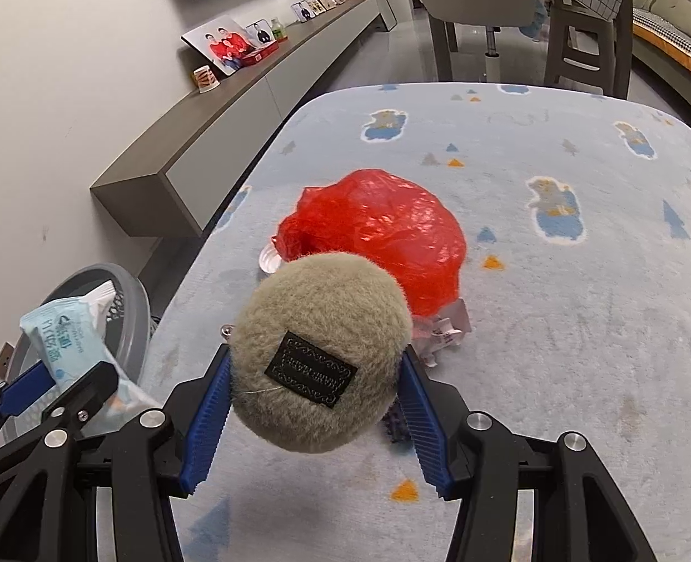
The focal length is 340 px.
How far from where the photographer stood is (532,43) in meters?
1.84

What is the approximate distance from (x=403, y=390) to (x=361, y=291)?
0.118 ft

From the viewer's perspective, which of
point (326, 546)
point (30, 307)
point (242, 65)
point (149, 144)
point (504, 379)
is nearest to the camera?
point (326, 546)

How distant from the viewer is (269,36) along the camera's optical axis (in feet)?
3.96

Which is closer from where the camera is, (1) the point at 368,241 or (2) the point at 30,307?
(1) the point at 368,241

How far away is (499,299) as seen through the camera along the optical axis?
0.744 feet

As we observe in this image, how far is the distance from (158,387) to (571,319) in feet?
1.04

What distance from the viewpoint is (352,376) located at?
0.338 feet

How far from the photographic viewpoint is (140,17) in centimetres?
70.1

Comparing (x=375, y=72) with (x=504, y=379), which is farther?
(x=375, y=72)

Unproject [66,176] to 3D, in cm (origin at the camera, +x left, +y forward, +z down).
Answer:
(71.3, 63.5, -27.1)

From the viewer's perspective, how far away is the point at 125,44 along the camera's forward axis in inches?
27.27

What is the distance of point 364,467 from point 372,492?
0.65 inches

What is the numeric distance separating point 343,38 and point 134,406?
1.93 meters

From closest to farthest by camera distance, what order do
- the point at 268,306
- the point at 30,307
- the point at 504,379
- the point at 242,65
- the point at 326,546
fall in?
the point at 268,306 → the point at 326,546 → the point at 504,379 → the point at 30,307 → the point at 242,65

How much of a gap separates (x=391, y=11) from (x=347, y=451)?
11.370ft

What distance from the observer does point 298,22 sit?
149.3 cm

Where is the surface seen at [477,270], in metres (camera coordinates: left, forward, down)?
(-0.101, 0.246, -0.008)

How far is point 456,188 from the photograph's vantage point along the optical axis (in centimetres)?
30.3

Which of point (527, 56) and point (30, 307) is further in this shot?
point (527, 56)

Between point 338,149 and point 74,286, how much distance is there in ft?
1.25

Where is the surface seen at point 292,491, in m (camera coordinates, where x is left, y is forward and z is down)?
(0.029, 0.177, 0.127)

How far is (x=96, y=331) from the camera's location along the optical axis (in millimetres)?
155
